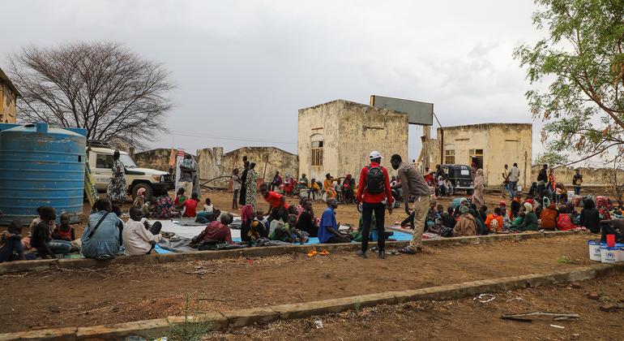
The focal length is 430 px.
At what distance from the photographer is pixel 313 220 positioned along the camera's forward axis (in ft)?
28.6

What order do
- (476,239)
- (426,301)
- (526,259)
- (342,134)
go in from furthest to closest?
(342,134), (476,239), (526,259), (426,301)

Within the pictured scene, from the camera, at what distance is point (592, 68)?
382 inches

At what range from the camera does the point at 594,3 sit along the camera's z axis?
9.33m

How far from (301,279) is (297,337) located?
160cm

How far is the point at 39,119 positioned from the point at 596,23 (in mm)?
24035

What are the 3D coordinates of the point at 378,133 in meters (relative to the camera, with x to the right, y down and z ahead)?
(3.22, -1.77, 20.89)

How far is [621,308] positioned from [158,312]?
16.1 feet

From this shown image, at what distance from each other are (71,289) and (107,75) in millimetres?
20327

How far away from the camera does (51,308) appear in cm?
401

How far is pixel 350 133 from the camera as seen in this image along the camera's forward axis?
65.2 feet

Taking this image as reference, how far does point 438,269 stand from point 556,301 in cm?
148

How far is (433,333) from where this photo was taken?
388 cm

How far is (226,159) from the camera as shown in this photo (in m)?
22.5

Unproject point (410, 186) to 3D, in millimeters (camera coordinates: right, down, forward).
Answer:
(1641, 263, 7238)

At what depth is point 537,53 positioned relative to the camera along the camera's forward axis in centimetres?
1056

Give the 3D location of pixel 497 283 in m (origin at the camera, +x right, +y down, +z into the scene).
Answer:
(2.21, 1.35, 5.18)

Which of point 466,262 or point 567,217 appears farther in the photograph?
point 567,217

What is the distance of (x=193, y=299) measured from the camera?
169 inches

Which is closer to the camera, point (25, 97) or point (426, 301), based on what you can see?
point (426, 301)

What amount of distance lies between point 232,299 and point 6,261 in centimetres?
315

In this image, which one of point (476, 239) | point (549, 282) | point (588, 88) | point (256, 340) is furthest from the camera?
point (588, 88)

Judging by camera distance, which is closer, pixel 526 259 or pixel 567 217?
pixel 526 259
